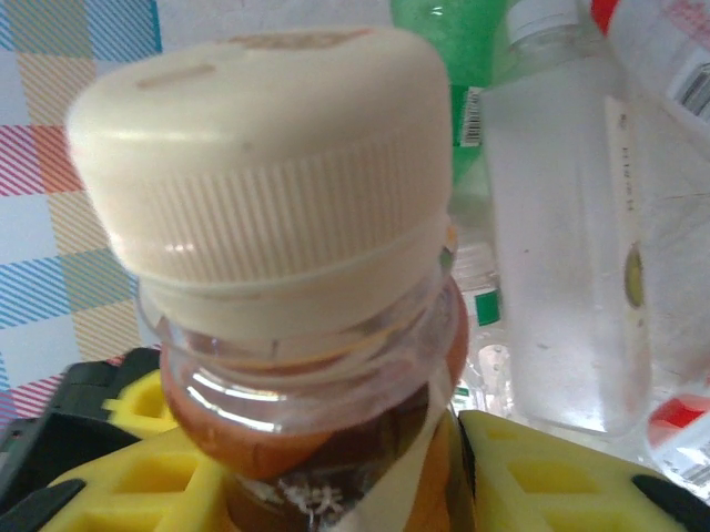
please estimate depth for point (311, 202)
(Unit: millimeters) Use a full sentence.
The z-distance from the camera to point (311, 202) is 47 millimeters.
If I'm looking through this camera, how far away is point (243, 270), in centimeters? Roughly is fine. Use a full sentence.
The z-distance from the camera to point (243, 270) is 5 centimeters.
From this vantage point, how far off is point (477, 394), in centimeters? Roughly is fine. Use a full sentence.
Point (477, 394) appears at a camera distance of 24 centimeters.
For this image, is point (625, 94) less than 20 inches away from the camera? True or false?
True.
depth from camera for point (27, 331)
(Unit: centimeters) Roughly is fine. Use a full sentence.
Point (27, 331) appears at a camera distance of 59 centimeters.
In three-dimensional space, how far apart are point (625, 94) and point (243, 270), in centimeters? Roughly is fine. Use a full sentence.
The distance of point (625, 94) from point (243, 270) is about 21 centimeters.
